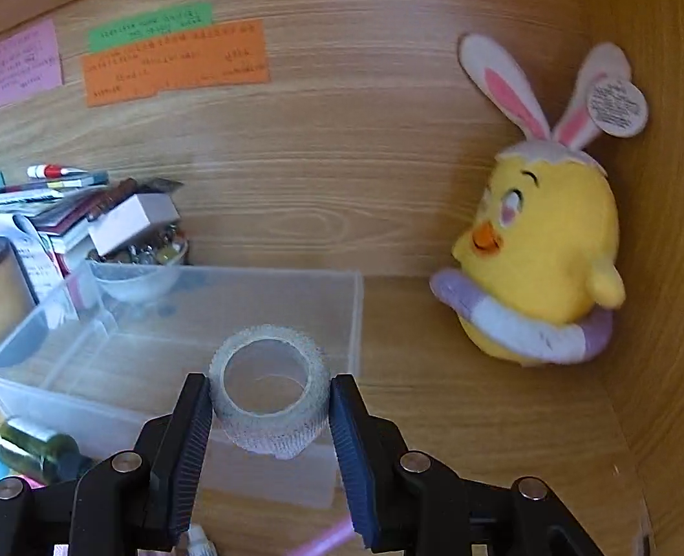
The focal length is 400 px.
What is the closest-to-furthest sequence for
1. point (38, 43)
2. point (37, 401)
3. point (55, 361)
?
point (37, 401)
point (55, 361)
point (38, 43)

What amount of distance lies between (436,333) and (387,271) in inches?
4.11

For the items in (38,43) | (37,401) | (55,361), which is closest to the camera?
(37,401)

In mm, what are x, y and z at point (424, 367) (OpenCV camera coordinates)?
(71, 74, 325)

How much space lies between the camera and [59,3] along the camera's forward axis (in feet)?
0.887

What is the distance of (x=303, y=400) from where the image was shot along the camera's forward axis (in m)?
0.109

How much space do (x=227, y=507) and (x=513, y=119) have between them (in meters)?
0.382

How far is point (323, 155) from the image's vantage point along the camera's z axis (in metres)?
0.378

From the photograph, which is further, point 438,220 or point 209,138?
point 438,220

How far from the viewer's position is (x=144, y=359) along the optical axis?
0.318 m

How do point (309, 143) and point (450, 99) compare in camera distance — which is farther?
point (309, 143)

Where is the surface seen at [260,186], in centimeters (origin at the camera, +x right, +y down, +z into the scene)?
(-8.2, -9.5, 39.7)

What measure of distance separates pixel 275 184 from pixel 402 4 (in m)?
0.222

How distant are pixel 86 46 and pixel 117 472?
441 millimetres

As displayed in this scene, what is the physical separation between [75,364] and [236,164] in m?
0.253

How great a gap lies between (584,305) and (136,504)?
29.1 centimetres

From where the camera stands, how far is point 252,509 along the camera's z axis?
0.212 m

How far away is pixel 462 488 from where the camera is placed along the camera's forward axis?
0.071m

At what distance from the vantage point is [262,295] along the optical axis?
1.053ft

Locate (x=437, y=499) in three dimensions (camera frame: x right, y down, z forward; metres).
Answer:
(0.020, 0.042, 0.068)

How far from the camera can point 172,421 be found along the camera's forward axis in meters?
0.087

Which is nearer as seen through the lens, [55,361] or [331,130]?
[55,361]

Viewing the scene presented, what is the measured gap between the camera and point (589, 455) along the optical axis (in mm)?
238
